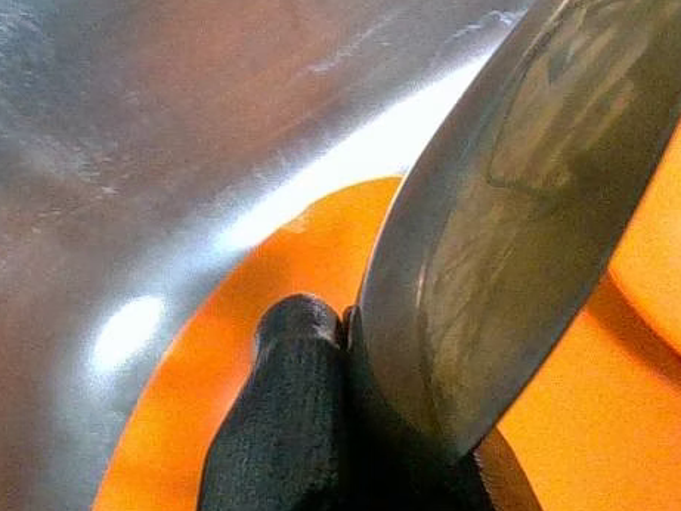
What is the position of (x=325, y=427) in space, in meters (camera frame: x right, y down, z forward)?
(-0.002, 0.019, 0.064)

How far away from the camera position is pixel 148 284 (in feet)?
0.91

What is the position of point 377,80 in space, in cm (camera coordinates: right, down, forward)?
(1.7, -8.1, 27.9)

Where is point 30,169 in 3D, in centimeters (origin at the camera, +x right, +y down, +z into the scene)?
(-12.7, -3.5, 23.1)

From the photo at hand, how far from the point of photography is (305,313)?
83 millimetres

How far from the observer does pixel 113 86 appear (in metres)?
0.23

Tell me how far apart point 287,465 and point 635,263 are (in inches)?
6.70

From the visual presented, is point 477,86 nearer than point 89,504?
Yes

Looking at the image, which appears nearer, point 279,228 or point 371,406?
point 371,406

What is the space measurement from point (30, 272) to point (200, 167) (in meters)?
0.09

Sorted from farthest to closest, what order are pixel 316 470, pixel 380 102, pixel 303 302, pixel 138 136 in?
pixel 380 102
pixel 138 136
pixel 303 302
pixel 316 470

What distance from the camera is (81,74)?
221mm

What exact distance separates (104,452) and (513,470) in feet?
0.79

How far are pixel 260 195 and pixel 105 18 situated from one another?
0.10m

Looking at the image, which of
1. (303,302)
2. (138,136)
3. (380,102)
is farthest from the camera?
(380,102)

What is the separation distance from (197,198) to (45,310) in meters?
0.09

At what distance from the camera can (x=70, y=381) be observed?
265 millimetres

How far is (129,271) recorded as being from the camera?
0.27 m

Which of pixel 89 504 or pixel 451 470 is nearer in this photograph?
pixel 451 470

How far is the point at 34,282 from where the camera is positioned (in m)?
0.25

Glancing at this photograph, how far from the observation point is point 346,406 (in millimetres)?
69

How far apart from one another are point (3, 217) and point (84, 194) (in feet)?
0.11

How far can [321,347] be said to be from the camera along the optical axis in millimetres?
74
